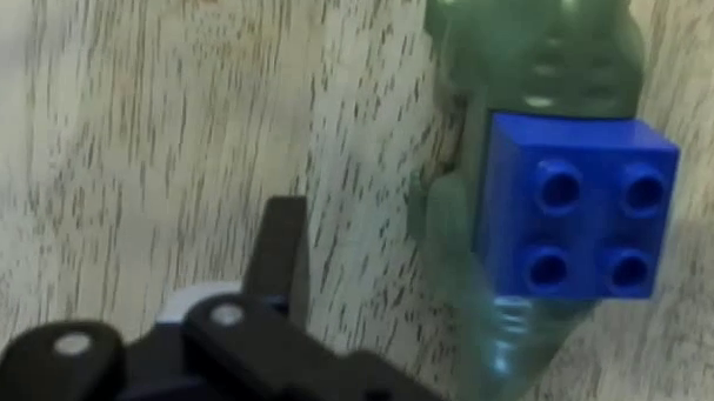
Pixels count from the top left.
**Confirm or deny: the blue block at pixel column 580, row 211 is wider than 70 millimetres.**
Nope.

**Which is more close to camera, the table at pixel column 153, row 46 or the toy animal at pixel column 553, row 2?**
The toy animal.

